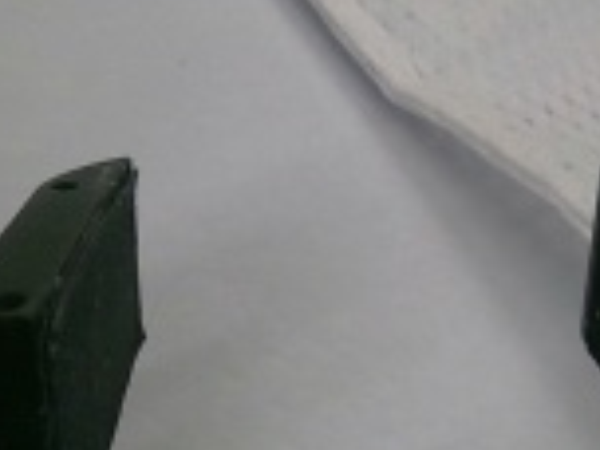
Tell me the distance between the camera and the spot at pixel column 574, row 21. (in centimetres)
21.2 cm
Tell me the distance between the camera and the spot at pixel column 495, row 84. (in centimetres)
19.4 cm
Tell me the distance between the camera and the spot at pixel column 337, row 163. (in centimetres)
17.5 cm
